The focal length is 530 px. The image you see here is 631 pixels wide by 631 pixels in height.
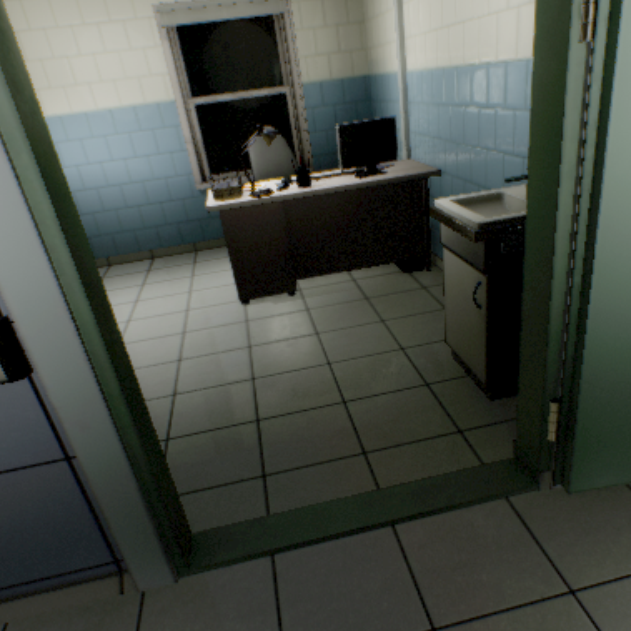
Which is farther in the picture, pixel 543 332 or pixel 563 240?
pixel 543 332

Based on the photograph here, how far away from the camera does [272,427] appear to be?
2.90 meters

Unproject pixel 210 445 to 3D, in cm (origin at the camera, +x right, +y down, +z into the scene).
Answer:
(-55, 70, 283)

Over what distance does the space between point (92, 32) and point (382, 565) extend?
5.83 metres

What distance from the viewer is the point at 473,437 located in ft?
8.37

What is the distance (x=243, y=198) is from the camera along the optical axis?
4.39 meters

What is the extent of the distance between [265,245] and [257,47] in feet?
9.24

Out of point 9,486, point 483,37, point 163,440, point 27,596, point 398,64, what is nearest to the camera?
point 9,486

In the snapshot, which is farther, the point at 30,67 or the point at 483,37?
the point at 30,67

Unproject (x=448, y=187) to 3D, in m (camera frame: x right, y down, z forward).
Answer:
(1.09, -1.01, 4.38)

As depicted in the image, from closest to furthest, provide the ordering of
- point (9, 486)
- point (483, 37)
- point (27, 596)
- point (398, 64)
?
point (9, 486), point (27, 596), point (483, 37), point (398, 64)

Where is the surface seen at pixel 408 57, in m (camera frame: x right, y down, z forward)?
(0.83, -2.20, 4.83)

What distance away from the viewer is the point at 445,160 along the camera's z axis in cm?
436

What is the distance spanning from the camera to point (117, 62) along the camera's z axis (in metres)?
5.86

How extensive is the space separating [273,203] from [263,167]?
140cm

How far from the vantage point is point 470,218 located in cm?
251

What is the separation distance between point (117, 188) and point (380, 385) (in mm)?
4422

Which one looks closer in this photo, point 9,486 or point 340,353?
point 9,486

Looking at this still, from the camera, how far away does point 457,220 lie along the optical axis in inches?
104

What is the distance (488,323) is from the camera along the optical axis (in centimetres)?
261

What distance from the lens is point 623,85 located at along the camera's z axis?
4.92ft

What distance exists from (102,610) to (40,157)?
62.1 inches

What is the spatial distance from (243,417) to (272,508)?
81 centimetres
